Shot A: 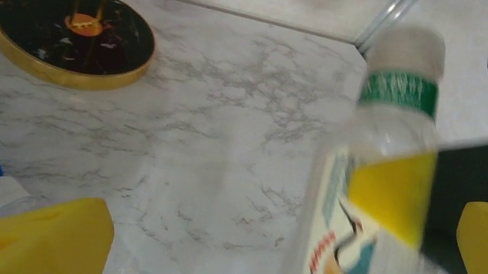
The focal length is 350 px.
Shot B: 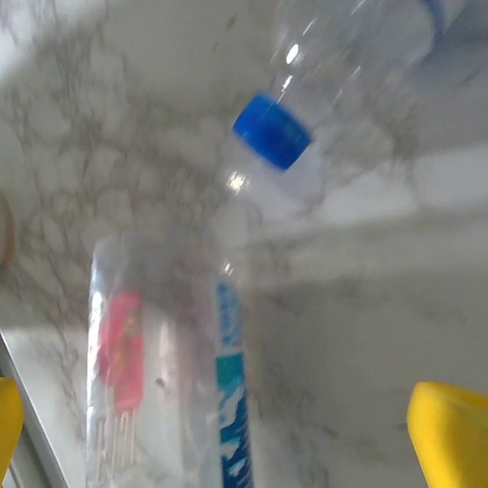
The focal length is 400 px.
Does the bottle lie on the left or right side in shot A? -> right
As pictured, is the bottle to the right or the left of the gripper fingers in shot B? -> right
